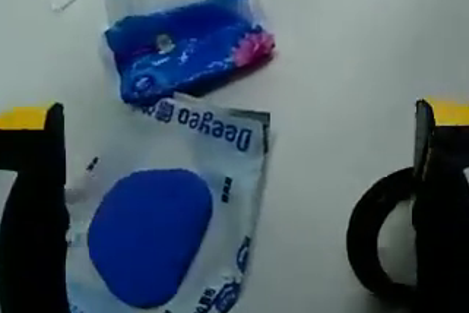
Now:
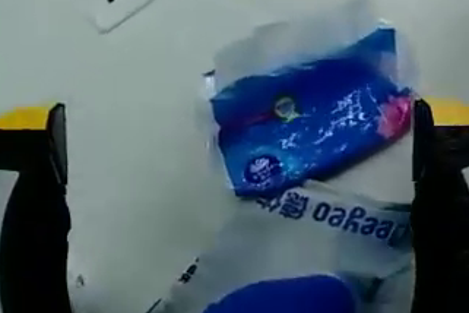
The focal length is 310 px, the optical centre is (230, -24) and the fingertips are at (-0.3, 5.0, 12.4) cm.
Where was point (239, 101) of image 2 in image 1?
[126, 34]
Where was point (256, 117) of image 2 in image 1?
[142, 49]
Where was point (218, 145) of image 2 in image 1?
[116, 69]
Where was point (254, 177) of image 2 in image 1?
[137, 89]
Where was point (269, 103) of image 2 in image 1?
[151, 38]
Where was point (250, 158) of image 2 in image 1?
[136, 77]
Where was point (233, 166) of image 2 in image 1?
[124, 83]
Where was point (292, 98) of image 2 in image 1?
[169, 35]
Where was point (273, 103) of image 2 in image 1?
[155, 38]
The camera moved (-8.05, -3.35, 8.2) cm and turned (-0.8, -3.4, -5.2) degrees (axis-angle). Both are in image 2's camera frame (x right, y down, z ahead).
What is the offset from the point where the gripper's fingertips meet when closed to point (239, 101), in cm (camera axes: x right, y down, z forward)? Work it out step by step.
In image 1: (126, 34)
Lens distortion: too large to triangulate
Depth by eye ≈ 16.4 cm
Right of the camera ≈ 0.5 cm
Down from the camera ≈ 7.0 cm
Offset = (right, down, depth) - fingertips = (0.5, 7.0, 16.4) - (-0.3, 5.0, 12.4) = (0.8, 2.0, 4.0) cm
Is that point where the fingertips would close? no
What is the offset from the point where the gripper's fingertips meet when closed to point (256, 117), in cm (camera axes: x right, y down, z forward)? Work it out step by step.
In image 1: (142, 49)
Lens distortion: too large to triangulate
Depth by eye ≈ 17.2 cm
Right of the camera ≈ 1.5 cm
Down from the camera ≈ 8.5 cm
Offset = (right, down, depth) - fingertips = (1.5, 8.5, 17.2) - (-0.3, 5.0, 12.4) = (1.8, 3.5, 4.8) cm
Is that point where the fingertips would close? no
